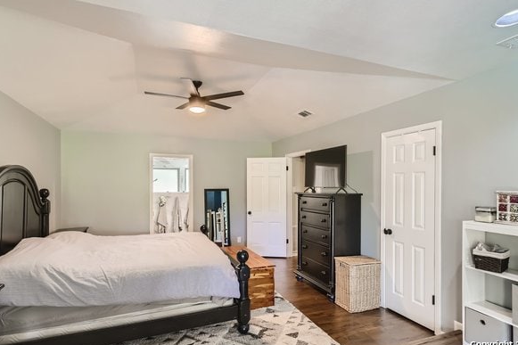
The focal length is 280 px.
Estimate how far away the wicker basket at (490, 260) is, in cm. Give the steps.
Edge pixels: (472, 259), (509, 262)
Physical size ≈ 29.7 cm
Size in pixels = √((509 − 472)² + (262 − 259)²) = 37 px
Depth = focal length × physical size ÷ size in pixels = 280 × 29.7 ÷ 37 = 224.8 cm
